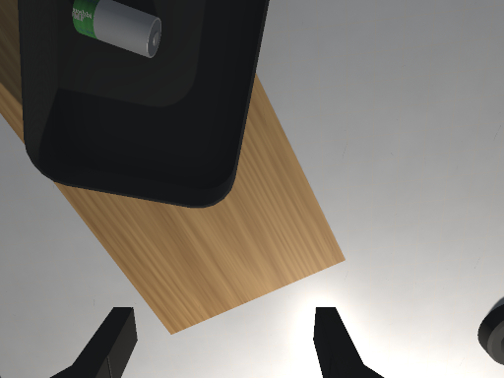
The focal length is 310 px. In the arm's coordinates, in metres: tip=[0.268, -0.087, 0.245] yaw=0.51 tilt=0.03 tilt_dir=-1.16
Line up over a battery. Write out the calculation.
Battery: at (118, 25)
Going straight down, the gripper lands at: (239, 181)
Gap right in the image ≈ -0.095 m
Gap up in the image ≈ 0.141 m
Image right, in the arm's axes = (cos(yaw), sin(yaw)) = (cos(0.51), sin(0.51)) = (0.873, 0.488)
Image up, in the arm's axes = (-sin(yaw), cos(yaw)) = (-0.488, 0.873)
Move = gap right × image right + gap up × image up = -0.095 × (0.873, 0.488) + 0.141 × (-0.488, 0.873) = (-0.152, 0.077) m
New position = tip + move = (0.268, -0.087) + (-0.152, 0.077) = (0.116, -0.010) m
Length of the move = √((-0.152)² + 0.077²) = 0.170 m
Lined up already (within 0.02 m)? 0.170 ≥ 0.02, so no
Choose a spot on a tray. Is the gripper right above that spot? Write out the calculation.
Tray: at (140, 100)
Going straight down, the gripper lands at: (239, 181)
Gap right in the image ≈ -0.096 m
Gap up in the image ≈ 0.081 m
Image right, in the arm's axes = (cos(yaw), sin(yaw)) = (cos(0.51), sin(0.51)) = (0.873, 0.488)
Image up, in the arm's axes = (-sin(yaw), cos(yaw)) = (-0.488, 0.873)
Move = gap right × image right + gap up × image up = -0.096 × (0.873, 0.488) + 0.081 × (-0.488, 0.873) = (-0.123, 0.024) m
New position = tip + move = (0.268, -0.087) + (-0.123, 0.024) = (0.145, -0.063) m
Length of the move = √((-0.123)² + 0.024²) = 0.125 m
Lined up (within 0.02 m)? 0.125 ≥ 0.02, so no
